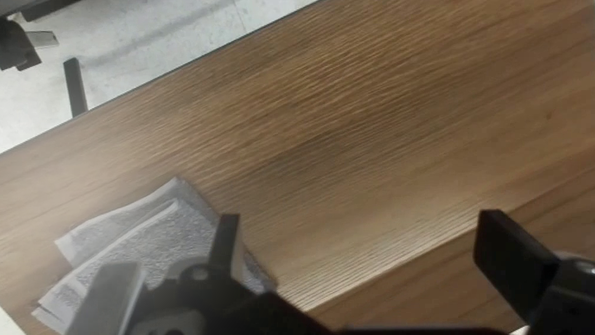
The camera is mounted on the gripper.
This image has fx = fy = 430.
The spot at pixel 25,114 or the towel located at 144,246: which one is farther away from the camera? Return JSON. {"value": "spot at pixel 25,114"}
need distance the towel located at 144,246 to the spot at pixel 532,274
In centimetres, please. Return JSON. {"value_cm": 32.3}
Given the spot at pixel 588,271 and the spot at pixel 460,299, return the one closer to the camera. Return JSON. {"value": "spot at pixel 588,271"}
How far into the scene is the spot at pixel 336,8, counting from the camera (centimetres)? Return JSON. {"value_cm": 36.0}
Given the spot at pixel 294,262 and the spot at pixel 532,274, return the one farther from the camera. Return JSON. {"value": "spot at pixel 294,262"}
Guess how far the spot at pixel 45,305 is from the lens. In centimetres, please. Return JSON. {"value_cm": 38.0}
